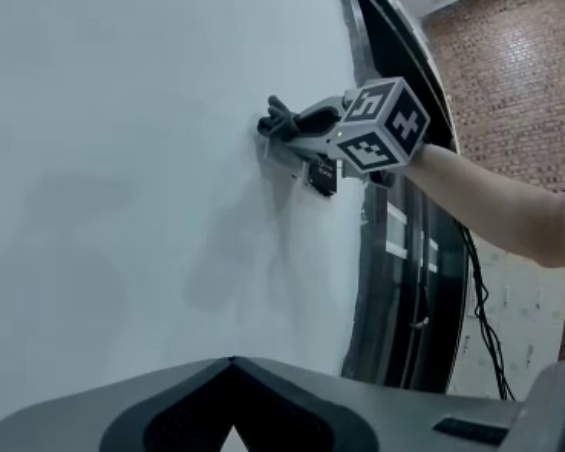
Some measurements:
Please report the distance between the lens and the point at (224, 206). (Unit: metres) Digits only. 0.311
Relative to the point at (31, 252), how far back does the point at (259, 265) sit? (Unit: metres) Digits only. 0.194
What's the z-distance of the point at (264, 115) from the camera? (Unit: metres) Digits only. 0.377
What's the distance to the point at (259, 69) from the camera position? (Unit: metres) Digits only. 0.382
